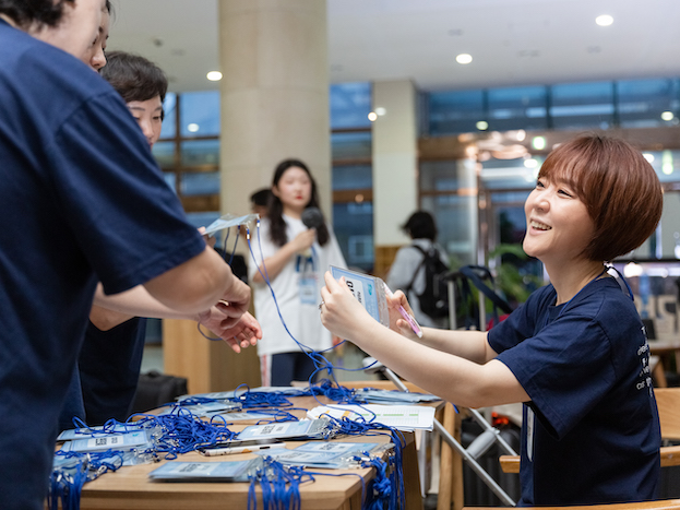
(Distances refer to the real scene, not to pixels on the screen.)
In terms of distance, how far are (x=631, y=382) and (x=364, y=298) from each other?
536 millimetres

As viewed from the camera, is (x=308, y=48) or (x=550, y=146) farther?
(x=550, y=146)

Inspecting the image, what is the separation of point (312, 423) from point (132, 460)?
0.36 m

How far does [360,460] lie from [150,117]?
41.7 inches

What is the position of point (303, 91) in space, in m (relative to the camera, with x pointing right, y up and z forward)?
(-0.29, 1.32, 5.57)

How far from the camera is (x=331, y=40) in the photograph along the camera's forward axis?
388 inches

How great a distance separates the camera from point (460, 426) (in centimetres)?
251

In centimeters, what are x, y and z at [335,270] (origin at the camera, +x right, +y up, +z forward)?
(-1, -3, 131)

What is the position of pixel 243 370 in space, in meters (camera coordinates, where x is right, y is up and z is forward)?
(-0.68, -0.82, 4.90)

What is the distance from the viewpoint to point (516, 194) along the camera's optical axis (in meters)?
12.1

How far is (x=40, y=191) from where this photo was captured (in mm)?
839

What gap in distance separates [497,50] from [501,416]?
836 centimetres

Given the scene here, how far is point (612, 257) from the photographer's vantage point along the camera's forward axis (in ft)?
4.82

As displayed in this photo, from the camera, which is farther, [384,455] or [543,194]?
[543,194]

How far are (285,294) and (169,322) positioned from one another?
123cm

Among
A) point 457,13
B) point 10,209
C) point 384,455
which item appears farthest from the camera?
point 457,13

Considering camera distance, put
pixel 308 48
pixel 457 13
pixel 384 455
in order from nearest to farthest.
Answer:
pixel 384 455
pixel 308 48
pixel 457 13

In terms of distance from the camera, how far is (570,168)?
1450 millimetres

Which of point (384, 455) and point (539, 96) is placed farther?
point (539, 96)

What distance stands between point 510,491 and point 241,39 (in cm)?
434

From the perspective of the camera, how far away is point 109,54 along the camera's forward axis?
1763 mm

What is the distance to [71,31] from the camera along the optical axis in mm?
951

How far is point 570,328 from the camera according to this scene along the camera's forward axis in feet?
4.22
